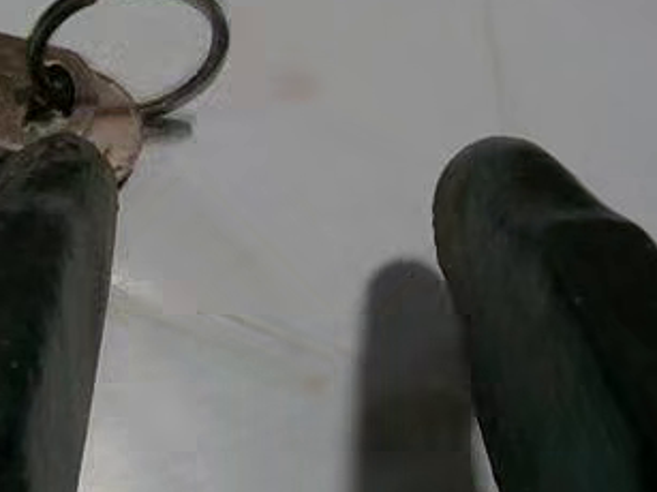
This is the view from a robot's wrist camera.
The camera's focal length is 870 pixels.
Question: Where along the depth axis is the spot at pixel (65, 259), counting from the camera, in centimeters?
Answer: 7.6 centimeters

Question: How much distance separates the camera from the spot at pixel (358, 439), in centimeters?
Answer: 10.7 centimeters

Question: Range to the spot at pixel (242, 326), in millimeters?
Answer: 109 millimeters

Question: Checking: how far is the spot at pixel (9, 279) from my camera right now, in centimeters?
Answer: 7.0 centimeters

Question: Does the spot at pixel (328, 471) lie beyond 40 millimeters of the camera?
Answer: yes

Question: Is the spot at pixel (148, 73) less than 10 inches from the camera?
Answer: yes

